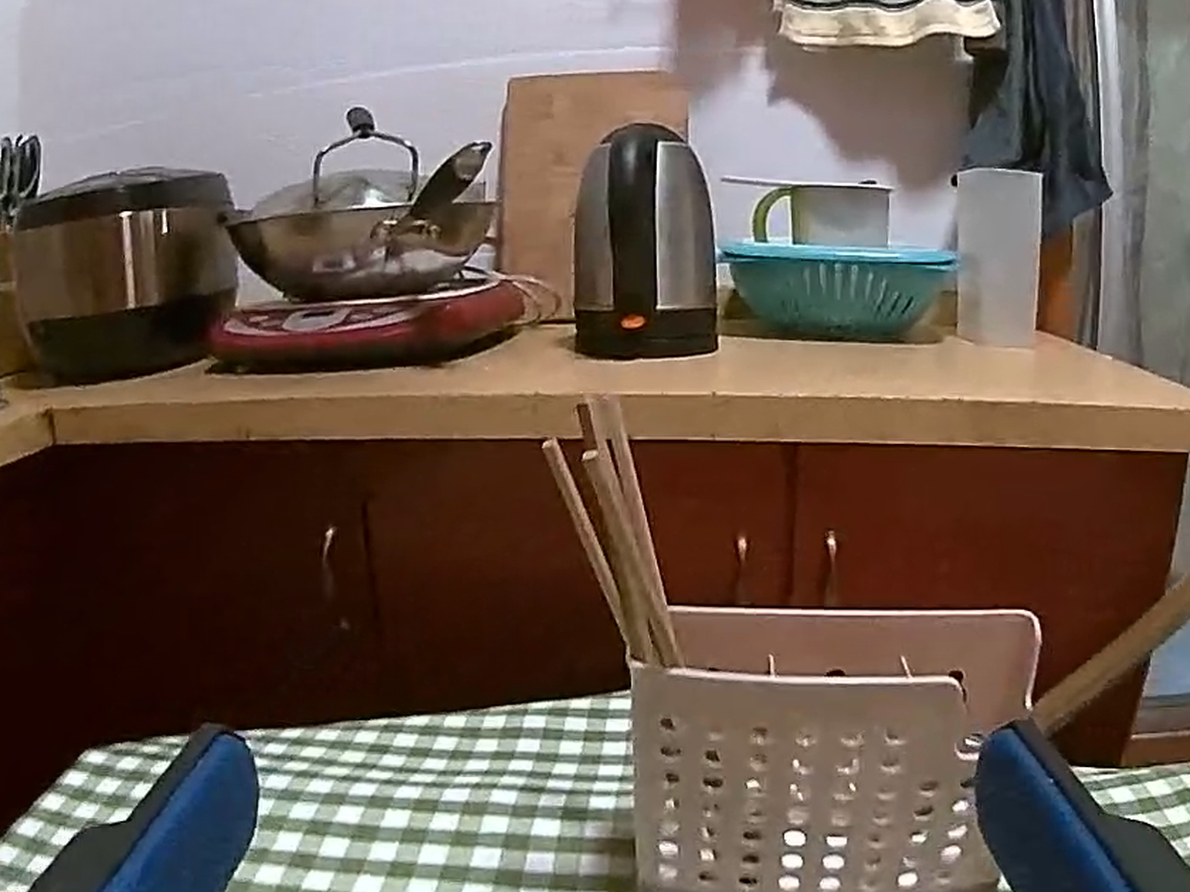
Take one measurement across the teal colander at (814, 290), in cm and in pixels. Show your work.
True size ≈ 23.1 cm
Edge pixels: (737, 287), (936, 296)
Size in the image = √((936 - 737)² + (296 - 287)²) = 199 px
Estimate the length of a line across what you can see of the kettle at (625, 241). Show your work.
True size ≈ 13.8 cm
Edge pixels: (574, 243), (712, 238)
Size in the image = √((712 - 574)² + (243 - 238)²) = 138 px
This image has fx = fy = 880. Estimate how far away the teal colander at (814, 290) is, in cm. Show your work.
Depth = focal length × true size / size in the image = 880 × 23.1 / 199 = 102.2 cm
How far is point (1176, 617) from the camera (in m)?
0.275
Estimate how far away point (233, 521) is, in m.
0.765
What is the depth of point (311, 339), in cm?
81.3
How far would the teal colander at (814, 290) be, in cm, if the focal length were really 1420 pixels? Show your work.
Depth = focal length × true size / size in the image = 1420 × 23.1 / 199 = 164.8 cm
